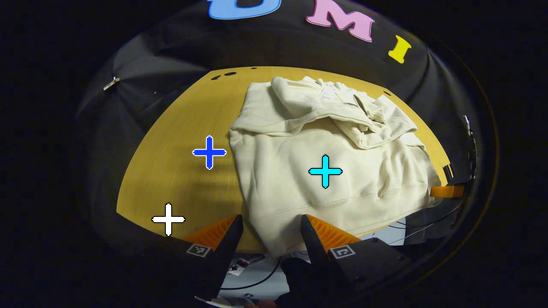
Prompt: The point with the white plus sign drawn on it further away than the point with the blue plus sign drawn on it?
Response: No

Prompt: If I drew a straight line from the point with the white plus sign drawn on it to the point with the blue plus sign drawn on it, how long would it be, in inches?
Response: 5.6

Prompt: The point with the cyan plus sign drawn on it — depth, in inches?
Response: 6.4

